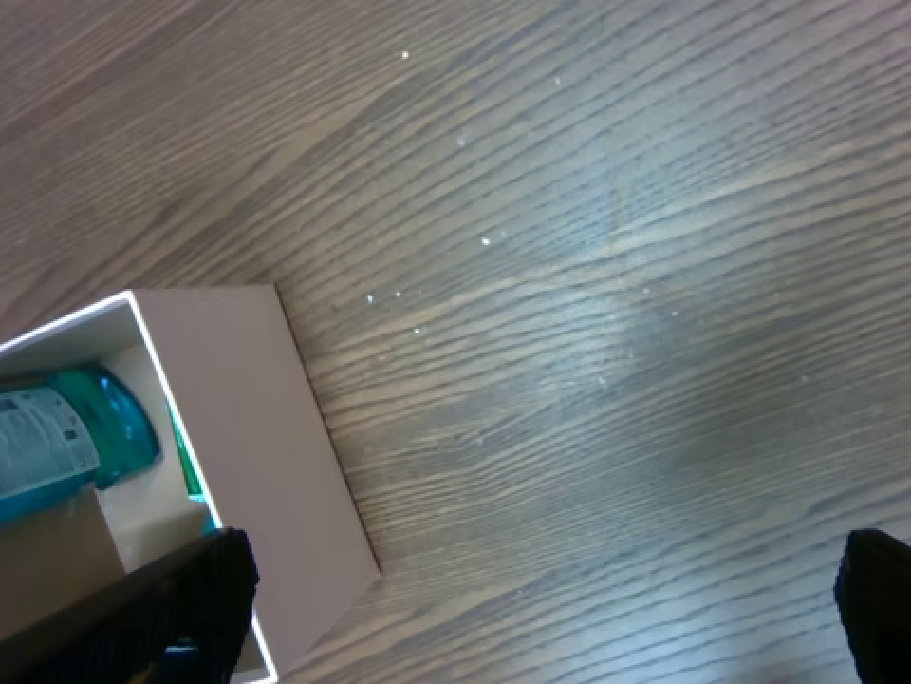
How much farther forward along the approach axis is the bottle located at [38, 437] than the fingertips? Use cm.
20.4cm
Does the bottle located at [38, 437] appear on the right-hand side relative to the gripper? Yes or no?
no
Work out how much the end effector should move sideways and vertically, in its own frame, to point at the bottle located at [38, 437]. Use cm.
left by 27.1cm and down by 11.4cm
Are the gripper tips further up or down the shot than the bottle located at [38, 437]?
down
